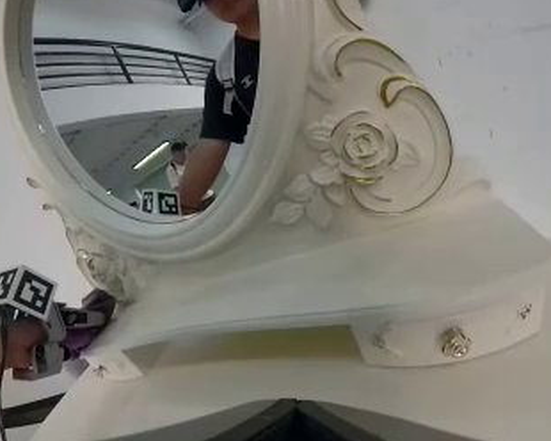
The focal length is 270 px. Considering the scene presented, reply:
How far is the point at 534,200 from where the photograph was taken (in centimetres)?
25.0

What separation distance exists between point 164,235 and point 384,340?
32.2cm

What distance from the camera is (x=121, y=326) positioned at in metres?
0.409

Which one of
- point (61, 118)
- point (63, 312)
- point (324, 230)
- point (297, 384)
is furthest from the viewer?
point (61, 118)

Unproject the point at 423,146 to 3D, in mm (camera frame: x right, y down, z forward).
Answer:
(143, -77, 244)

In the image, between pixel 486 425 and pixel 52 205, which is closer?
pixel 486 425

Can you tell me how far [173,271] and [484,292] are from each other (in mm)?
407

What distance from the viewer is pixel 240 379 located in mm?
297

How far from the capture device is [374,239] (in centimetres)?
28.1

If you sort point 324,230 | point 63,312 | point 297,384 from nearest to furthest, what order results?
point 297,384 < point 324,230 < point 63,312

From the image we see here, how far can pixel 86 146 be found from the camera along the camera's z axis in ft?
11.620

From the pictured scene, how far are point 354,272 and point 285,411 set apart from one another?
0.173 metres

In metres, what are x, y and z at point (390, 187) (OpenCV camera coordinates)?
(0.118, -0.037, 0.267)

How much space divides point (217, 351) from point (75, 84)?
452.8 cm

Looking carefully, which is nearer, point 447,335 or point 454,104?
point 447,335

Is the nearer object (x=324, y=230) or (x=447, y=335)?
(x=447, y=335)

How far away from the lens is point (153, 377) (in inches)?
15.05

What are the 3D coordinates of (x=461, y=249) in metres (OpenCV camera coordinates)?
(0.156, 0.020, 0.196)

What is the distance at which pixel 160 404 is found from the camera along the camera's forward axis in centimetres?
31.1

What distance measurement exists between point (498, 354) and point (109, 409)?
55.3 cm

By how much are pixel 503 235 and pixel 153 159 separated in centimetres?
509.2

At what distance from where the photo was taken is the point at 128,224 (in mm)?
417

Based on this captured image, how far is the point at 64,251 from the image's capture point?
55.1cm
